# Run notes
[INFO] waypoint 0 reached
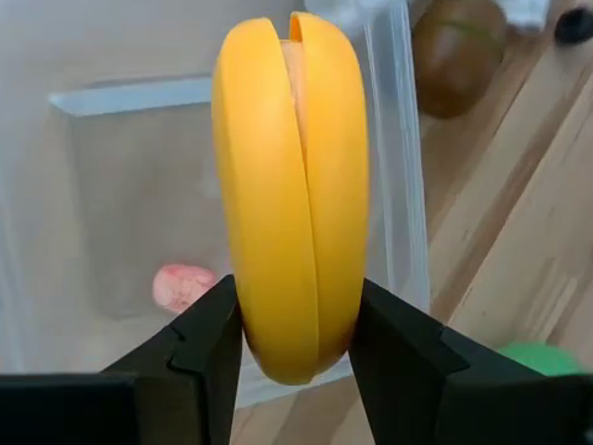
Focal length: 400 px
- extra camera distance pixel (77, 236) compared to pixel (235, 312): 109 mm
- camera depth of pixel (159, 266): 210 mm
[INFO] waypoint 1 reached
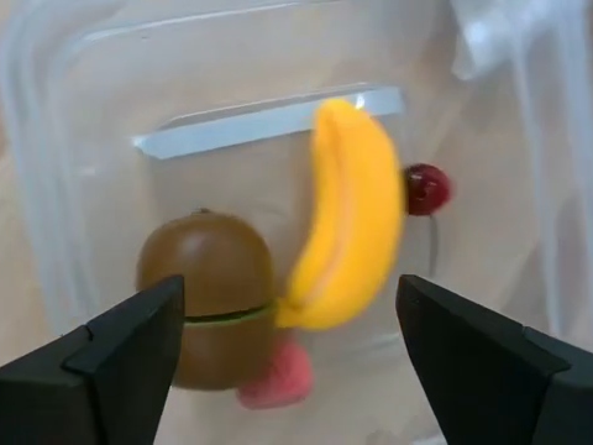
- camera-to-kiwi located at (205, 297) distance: 131 mm
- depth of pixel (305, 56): 186 mm
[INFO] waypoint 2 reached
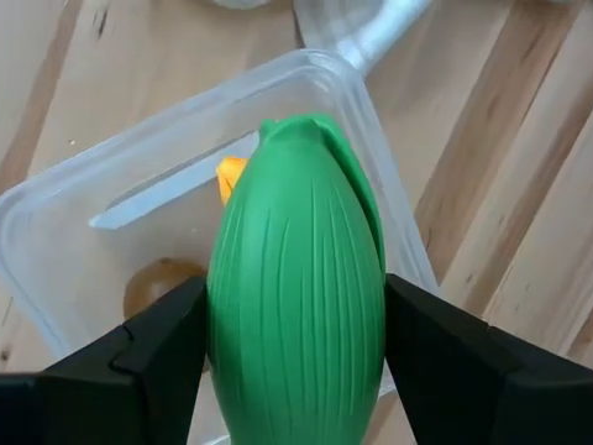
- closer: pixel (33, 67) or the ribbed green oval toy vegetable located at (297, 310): the ribbed green oval toy vegetable located at (297, 310)
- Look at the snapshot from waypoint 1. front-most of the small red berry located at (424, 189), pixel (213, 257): pixel (213, 257)
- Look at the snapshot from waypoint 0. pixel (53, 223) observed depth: 188 mm
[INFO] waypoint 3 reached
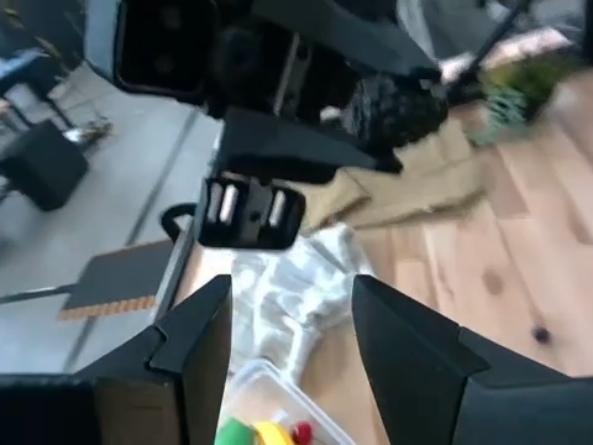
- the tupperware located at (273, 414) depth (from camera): 475 mm
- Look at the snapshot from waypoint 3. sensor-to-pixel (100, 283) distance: 2576 mm
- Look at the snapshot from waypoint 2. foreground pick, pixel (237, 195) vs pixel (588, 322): pixel (237, 195)
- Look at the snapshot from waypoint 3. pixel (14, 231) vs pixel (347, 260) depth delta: 3169 mm
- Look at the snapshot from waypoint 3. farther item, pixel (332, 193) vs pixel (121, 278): pixel (121, 278)
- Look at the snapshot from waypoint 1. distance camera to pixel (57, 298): 166 mm
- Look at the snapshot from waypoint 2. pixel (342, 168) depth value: 102 mm
